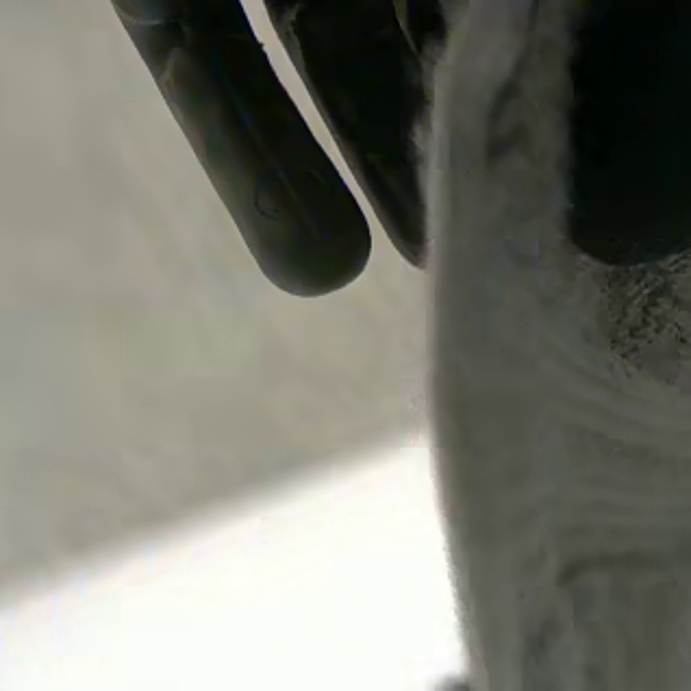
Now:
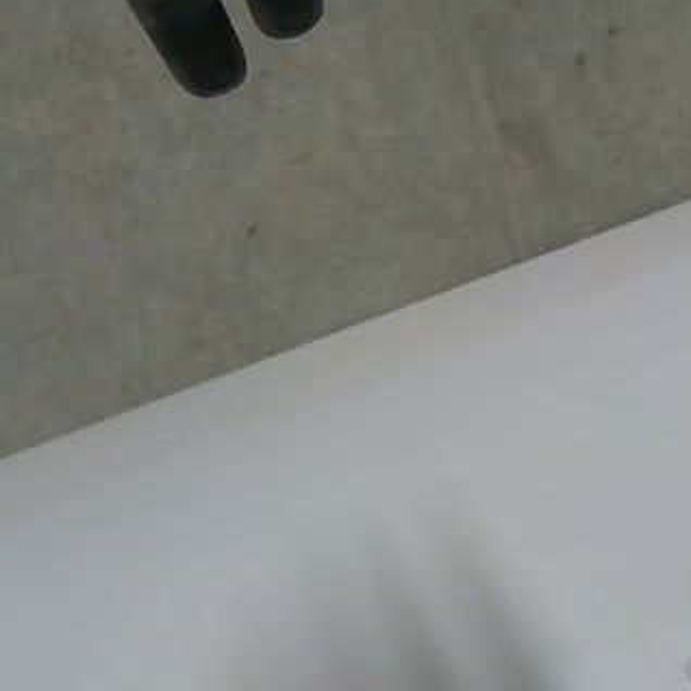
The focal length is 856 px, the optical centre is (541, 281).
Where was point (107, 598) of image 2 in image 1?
out of view
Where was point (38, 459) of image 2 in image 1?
[38, 600]
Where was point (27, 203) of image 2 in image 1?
[36, 333]
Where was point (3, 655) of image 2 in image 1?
out of view
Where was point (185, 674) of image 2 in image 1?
out of view
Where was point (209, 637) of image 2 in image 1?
out of view
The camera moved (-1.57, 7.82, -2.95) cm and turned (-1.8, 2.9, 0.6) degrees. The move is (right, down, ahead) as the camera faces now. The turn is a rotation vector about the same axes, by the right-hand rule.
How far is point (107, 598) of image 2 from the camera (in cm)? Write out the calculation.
Match in image 1: out of view, so can't triangulate
Depth ≈ 35.5 cm
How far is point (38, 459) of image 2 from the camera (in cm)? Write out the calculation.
Match in image 1: (38, 600)
Lens distortion: small
Without the rotation = (38, 600) rotated by (1.8, -2.9, -0.6) degrees = (-13, 585)
Disparity in y = 585 - 459 = 126 px
Pixels from centre = 585 - 281 = 304 px
Depth = (focal length * move down - pixels from centre * move ahead) / disparity = (856 * 7.82 - 304 * (-2.95)) / 126 = (6693.92 - (-896.8)) / 126 = 7590.72 / 126 = 60.2 cm
